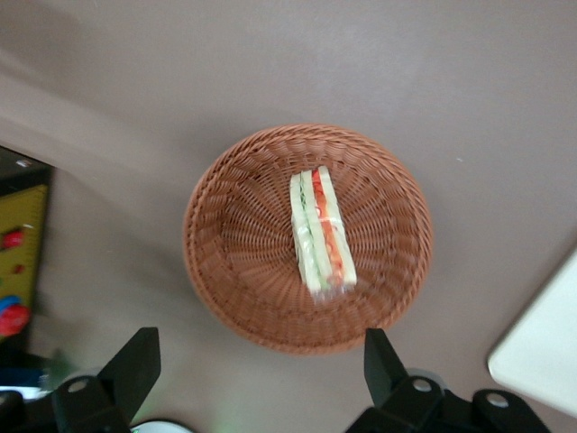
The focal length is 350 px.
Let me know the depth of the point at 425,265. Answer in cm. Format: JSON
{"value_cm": 40.9}
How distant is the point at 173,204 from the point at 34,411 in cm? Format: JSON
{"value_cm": 37.9}
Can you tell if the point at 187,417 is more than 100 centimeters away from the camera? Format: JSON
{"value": false}
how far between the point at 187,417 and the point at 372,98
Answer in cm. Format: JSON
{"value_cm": 57.4}
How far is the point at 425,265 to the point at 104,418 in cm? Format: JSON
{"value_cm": 38.3}
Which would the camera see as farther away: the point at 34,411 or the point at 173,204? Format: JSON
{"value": "point at 173,204"}
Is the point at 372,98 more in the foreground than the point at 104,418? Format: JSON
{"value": false}
